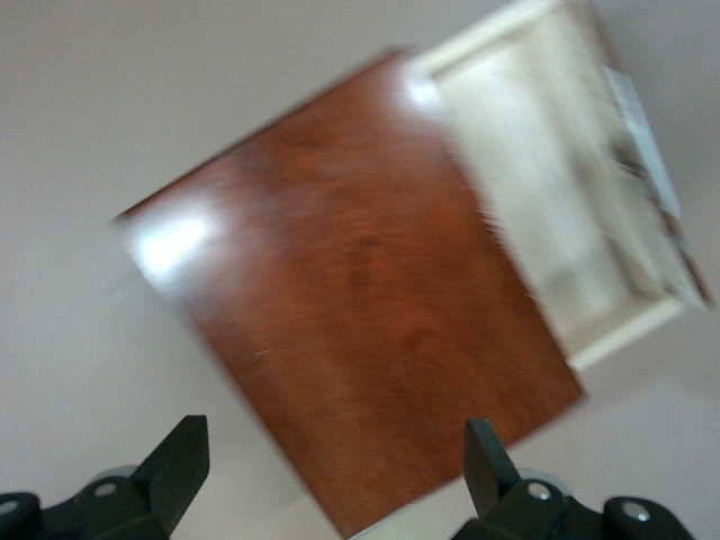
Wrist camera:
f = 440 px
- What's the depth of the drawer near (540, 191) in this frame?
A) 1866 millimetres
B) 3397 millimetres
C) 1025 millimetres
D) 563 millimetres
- D)
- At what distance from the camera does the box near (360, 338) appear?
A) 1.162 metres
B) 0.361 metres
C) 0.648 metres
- B)
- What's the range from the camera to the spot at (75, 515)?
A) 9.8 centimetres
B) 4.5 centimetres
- A)
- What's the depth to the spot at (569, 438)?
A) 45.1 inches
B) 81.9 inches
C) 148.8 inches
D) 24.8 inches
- D)
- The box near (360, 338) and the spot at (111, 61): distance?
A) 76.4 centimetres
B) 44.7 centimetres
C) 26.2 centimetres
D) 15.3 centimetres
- B)
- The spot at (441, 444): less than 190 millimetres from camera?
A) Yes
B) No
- B)
